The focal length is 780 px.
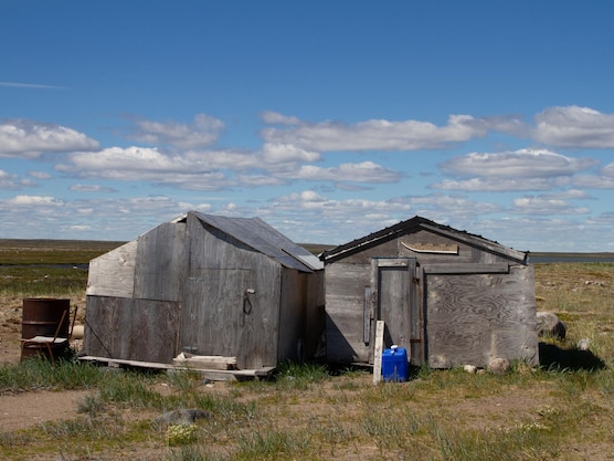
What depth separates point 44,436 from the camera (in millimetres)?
10525

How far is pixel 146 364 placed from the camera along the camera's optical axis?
52.4 feet

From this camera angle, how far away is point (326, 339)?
54.8 ft

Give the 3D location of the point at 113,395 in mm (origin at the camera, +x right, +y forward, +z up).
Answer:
(-3182, 12866, -2702)

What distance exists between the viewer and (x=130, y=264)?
1662cm

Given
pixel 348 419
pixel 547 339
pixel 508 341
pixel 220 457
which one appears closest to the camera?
pixel 220 457

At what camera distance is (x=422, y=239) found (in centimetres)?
1623

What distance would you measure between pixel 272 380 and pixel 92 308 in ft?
14.6

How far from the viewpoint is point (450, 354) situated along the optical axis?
51.9ft

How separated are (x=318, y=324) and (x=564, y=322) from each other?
32.4ft

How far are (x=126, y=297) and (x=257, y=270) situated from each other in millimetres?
3021

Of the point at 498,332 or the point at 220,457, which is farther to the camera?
the point at 498,332

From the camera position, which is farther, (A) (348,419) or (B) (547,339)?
(B) (547,339)

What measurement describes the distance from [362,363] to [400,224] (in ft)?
9.77

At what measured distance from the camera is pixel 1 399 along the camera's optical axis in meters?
13.4

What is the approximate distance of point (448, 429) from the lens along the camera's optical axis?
10.5 m

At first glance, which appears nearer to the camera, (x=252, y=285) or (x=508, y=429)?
(x=508, y=429)

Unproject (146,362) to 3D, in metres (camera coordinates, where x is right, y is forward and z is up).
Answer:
(-3.34, 16.31, -2.74)

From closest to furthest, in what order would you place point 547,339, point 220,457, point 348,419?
point 220,457 → point 348,419 → point 547,339

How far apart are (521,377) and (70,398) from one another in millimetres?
8152

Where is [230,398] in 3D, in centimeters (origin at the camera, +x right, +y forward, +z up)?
(-128, 1303, -280)

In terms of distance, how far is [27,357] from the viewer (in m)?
16.0

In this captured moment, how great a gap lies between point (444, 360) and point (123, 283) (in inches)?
272
